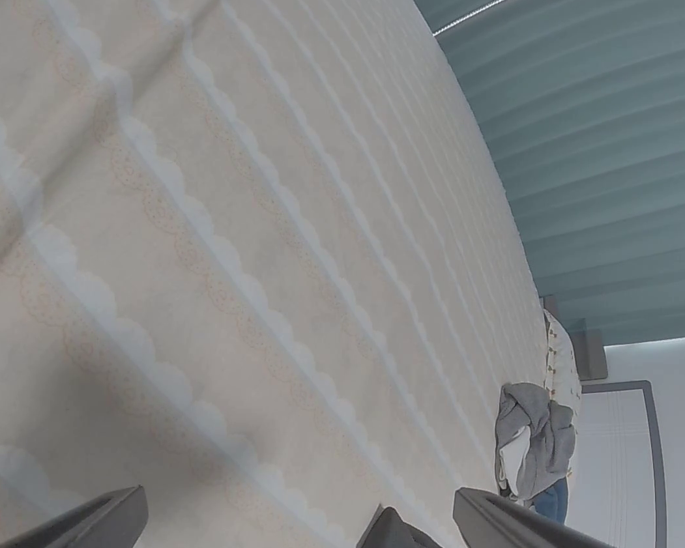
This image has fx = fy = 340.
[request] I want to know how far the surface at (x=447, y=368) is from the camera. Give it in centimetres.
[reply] About 40.9 centimeters from the camera.
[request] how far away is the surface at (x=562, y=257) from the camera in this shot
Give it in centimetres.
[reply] Its depth is about 151.2 centimeters.
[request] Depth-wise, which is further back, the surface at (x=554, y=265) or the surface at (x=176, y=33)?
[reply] The surface at (x=554, y=265) is farther.
